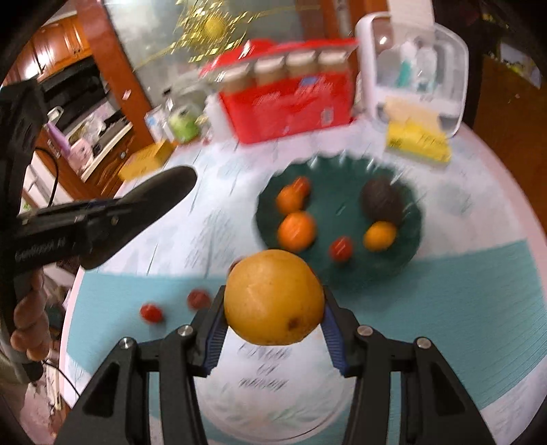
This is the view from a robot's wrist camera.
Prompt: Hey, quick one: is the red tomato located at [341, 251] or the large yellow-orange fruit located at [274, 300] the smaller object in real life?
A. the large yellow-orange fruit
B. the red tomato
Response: B

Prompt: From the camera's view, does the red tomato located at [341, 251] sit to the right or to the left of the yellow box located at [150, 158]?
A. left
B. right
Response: B

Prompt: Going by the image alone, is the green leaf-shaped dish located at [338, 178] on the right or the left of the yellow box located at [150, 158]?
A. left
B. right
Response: B

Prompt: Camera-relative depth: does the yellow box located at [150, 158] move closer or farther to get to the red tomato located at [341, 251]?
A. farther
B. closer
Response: B

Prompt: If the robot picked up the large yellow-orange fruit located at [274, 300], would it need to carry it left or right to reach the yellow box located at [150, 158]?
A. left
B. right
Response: A

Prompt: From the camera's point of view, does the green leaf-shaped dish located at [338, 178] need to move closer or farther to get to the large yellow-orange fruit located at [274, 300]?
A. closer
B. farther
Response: A

